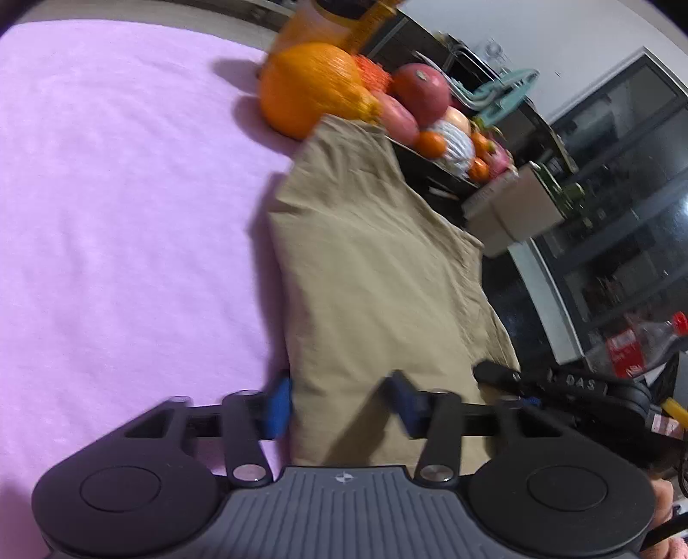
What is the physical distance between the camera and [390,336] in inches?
6.26

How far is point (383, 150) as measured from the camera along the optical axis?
0.221 metres

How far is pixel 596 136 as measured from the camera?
1978 millimetres

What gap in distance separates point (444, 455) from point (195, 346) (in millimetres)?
112

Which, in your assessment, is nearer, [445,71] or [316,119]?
[316,119]

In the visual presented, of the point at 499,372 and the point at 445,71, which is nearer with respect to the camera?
the point at 499,372

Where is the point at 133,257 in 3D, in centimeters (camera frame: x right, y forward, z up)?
(-10.1, 12.8, 2.3)

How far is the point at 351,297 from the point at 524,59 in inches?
125.53

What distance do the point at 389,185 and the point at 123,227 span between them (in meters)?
0.174

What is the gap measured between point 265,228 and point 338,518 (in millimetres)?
168

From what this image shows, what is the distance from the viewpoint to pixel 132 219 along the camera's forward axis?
0.440 ft

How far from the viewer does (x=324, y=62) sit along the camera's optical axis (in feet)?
0.646

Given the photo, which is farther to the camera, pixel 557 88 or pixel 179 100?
pixel 557 88

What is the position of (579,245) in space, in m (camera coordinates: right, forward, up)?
(1.993, 2.158, 0.515)

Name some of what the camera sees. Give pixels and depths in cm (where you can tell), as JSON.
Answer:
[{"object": "cola bottle", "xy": [640, 344]}, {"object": "folded garment", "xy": [378, 275], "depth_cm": 17.2}, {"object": "netted orange", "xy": [309, 88], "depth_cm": 20.3}, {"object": "pink cover", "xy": [128, 215], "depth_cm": 13.4}]

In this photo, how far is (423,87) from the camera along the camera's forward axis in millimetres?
309

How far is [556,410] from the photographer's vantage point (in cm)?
18.6

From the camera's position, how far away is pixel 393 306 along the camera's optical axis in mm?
169
